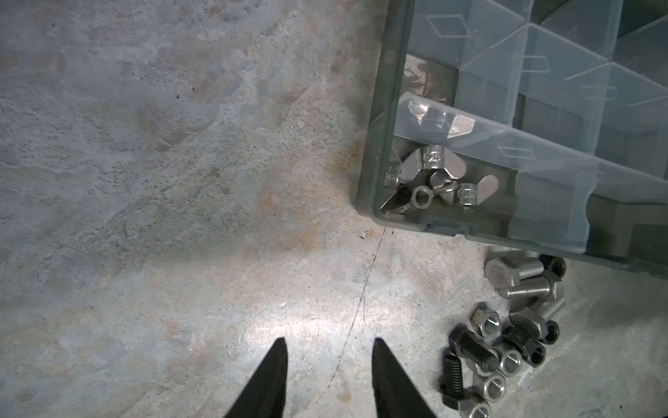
Depth-wise, of point (423, 57) and point (102, 349), the nearer is point (102, 349).
Along the camera's viewing axis, point (561, 240) is 0.171 m out.
Looking through the camera, point (480, 349) is about 0.188 m away.
From the lens, point (300, 49) is about 0.170 m away.
A string stretched from point (480, 349) to point (602, 308) would measure 0.181 m.
